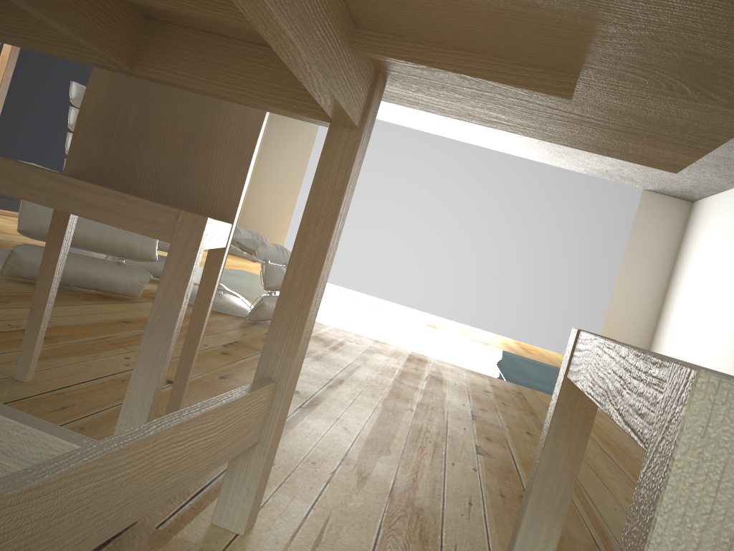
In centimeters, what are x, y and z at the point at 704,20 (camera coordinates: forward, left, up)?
(54, -29, 20)

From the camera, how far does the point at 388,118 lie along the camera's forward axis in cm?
889

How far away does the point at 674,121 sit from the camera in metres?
0.79

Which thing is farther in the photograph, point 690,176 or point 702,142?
point 690,176

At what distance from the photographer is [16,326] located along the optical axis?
1.74 meters

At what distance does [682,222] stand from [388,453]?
8.13 m

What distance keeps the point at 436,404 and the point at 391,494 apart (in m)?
1.14

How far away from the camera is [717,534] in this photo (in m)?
0.28

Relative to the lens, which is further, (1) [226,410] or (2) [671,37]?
(1) [226,410]

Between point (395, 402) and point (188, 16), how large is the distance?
1585 mm

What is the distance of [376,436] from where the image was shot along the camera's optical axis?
1710 millimetres

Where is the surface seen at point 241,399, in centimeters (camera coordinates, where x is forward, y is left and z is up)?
(81, 16, -18)

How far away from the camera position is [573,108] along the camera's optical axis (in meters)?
0.86

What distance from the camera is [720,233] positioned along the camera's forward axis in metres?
7.25

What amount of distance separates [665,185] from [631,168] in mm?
649

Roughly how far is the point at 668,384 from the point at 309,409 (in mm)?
1539

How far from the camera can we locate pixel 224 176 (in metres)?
1.28

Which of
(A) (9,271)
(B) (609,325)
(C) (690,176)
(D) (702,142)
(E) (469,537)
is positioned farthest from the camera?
(B) (609,325)

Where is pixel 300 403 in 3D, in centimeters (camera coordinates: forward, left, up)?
(182, 19, -42)

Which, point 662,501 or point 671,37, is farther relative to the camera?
point 671,37

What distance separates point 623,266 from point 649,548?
29.3 ft

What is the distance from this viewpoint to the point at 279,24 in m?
0.58

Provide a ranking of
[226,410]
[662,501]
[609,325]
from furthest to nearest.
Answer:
[609,325] → [226,410] → [662,501]
